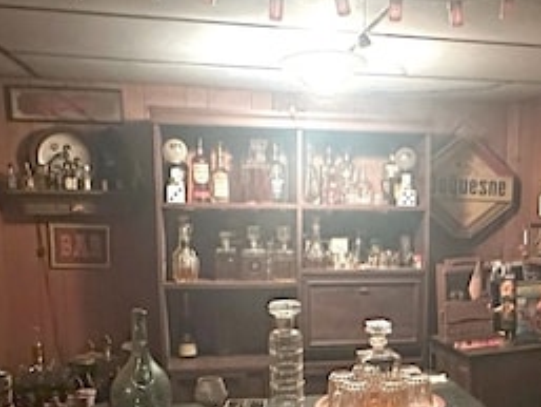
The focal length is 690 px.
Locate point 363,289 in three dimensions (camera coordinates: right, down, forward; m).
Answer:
(0.49, 0.45, 3.56)

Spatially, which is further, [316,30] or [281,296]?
[281,296]

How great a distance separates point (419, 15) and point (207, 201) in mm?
1645

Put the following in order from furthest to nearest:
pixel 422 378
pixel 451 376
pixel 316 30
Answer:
pixel 451 376 → pixel 316 30 → pixel 422 378

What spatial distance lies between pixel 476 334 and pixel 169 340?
1.57 metres

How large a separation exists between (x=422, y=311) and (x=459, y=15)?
1818mm

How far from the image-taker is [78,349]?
12.1 ft

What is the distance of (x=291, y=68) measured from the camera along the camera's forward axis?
2.48m

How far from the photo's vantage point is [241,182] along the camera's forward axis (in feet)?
12.1

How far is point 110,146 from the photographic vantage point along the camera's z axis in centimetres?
374

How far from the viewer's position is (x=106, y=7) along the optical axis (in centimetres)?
233

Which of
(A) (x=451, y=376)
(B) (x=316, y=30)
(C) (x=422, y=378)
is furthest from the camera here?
(A) (x=451, y=376)

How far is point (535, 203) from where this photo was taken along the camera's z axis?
12.0ft

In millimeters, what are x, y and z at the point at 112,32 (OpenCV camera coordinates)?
(-523, -572, 2657)

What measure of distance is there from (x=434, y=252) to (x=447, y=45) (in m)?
1.53

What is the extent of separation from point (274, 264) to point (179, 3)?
65.4 inches

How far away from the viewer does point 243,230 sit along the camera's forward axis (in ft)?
12.5

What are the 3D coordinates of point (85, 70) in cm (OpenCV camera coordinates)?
(-81, -57, 345)

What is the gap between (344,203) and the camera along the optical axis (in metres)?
3.62

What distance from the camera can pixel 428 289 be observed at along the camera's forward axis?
11.8ft

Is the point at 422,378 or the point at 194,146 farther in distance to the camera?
the point at 194,146

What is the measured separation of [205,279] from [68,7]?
5.49 feet

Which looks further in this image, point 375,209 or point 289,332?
point 375,209
